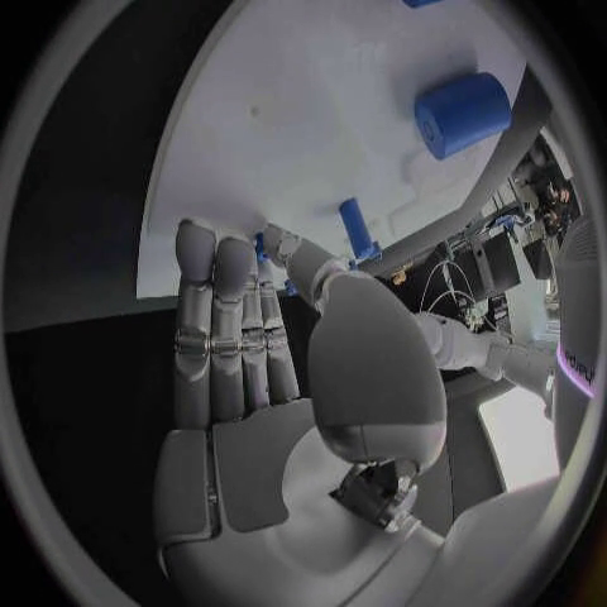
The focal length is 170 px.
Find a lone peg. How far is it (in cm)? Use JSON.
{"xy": [358, 228], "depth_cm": 11.9}
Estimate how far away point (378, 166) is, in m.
0.106
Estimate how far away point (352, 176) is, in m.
0.109
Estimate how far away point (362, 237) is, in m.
0.118
